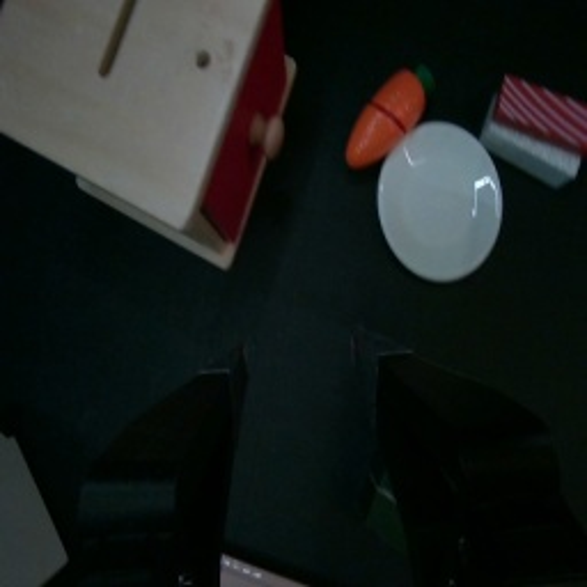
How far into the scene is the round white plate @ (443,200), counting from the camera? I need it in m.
0.32 m
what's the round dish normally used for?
it's normally used for serving or holding food.
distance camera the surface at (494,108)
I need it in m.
0.32 m
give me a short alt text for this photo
gripper above a dark surface with toys and a dish
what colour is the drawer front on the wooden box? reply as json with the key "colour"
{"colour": "red"}
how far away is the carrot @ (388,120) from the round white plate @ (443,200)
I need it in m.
0.07 m
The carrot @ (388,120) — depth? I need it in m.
0.31 m
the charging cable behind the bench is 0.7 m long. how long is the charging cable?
0.7 m
